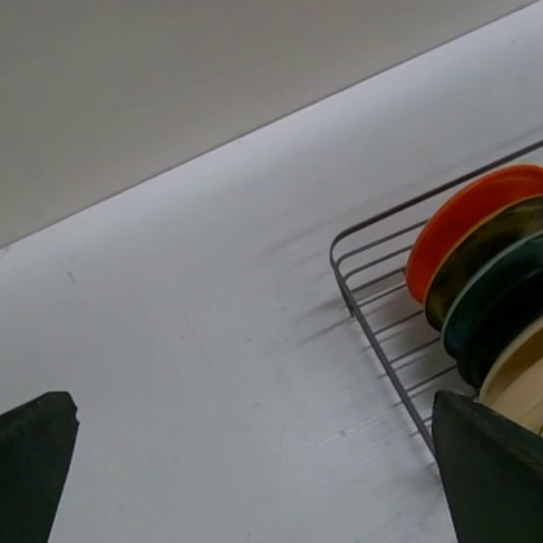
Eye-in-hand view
gap fingertips the orange-red plate @ (506, 186) (centimetres): 40
the teal plate @ (517, 260) sideways distance from gripper (centimetres; positive means left): -19
the teal plate @ (517, 260) offset from the gripper tips along pointing direction (centimetres): 25
